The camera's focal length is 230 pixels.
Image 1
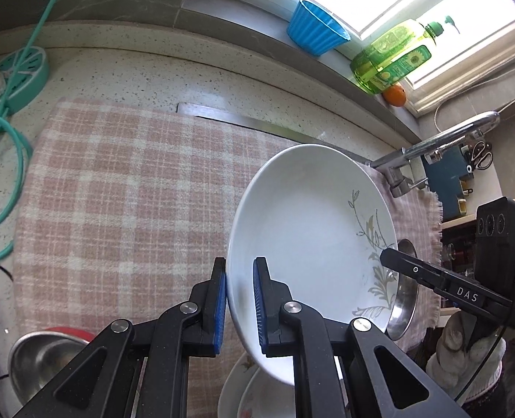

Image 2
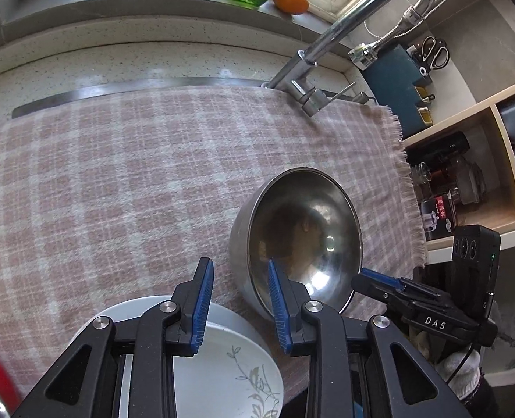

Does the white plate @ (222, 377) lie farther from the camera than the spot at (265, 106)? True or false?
false

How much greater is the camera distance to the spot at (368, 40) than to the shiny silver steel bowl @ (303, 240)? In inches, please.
Approximately 8.5 inches.

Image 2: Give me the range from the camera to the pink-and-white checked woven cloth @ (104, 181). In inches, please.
About 6.6 inches.

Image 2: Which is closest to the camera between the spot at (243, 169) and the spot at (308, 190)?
The spot at (308, 190) is closest.

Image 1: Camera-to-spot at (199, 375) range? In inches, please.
Somewhere near 6.4 inches.

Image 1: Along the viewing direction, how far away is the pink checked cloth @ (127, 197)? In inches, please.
Looks like 6.8 inches.

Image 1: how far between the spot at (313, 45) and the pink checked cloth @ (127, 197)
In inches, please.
I'd say 13.8 inches.

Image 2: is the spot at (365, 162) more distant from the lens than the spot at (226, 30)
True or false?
true

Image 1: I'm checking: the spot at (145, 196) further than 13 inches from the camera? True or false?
false

